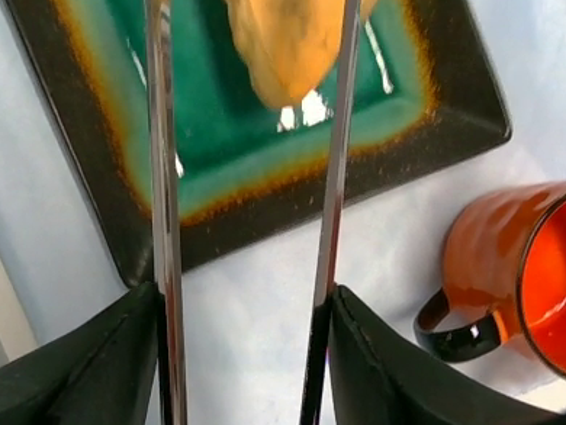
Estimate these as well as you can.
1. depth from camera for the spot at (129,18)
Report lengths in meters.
Roughly 0.277 m
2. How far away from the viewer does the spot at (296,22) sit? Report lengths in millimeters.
Roughly 233 mm
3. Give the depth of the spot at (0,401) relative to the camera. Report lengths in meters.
Roughly 0.071 m
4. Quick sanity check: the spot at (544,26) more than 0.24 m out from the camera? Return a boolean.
True
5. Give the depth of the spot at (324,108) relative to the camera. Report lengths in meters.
Roughly 0.290 m
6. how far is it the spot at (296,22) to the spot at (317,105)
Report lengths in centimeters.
Roughly 6.2 cm
